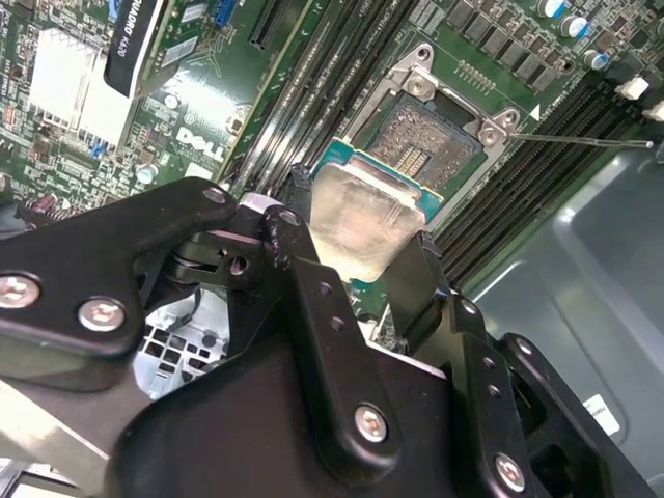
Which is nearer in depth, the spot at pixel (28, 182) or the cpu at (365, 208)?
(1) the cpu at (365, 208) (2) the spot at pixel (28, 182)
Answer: 1
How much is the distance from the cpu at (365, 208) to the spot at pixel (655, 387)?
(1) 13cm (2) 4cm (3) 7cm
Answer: 1
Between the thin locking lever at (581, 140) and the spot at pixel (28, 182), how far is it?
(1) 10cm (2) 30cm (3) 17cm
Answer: 2
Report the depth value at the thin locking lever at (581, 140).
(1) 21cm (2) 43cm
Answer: 1
